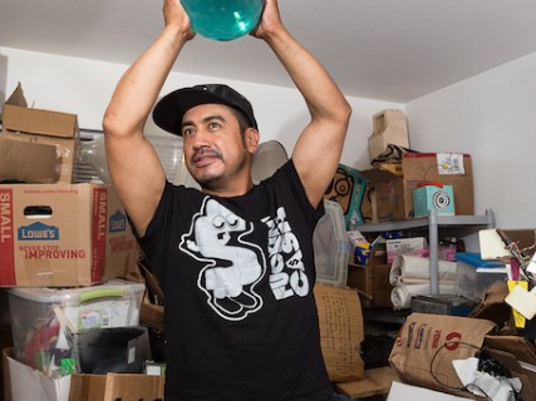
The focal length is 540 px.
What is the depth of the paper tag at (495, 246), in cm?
76.2
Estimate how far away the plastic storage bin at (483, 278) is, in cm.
279.1
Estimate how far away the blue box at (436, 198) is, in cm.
310.2
